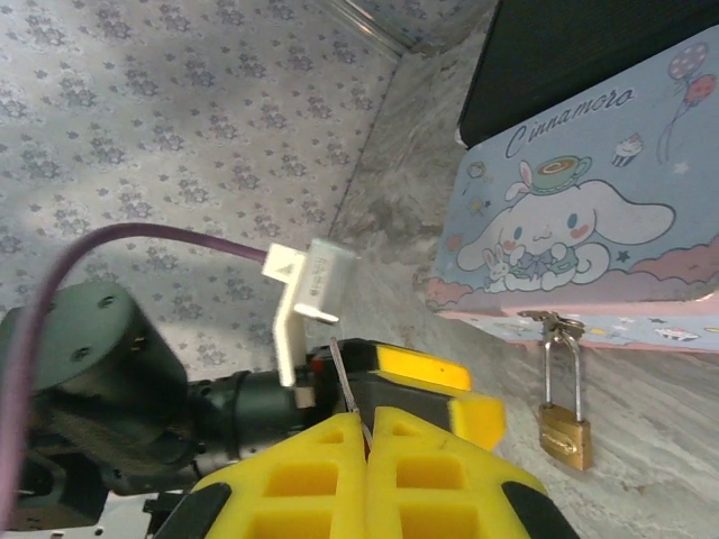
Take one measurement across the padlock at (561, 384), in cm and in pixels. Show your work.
True size ≈ 7.7 cm
Edges: (557, 324), (567, 464)
Apparent size = √((567 - 557)² + (464 - 324)²) = 140 px
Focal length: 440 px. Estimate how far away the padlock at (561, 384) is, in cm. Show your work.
Depth = focal length × true size / apparent size = 440 × 7.7 / 140 = 24.2 cm
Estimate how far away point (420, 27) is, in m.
0.772
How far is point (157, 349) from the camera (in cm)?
19.1
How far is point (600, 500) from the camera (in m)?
0.226
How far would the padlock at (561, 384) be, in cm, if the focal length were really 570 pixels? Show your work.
Depth = focal length × true size / apparent size = 570 × 7.7 / 140 = 31.4 cm
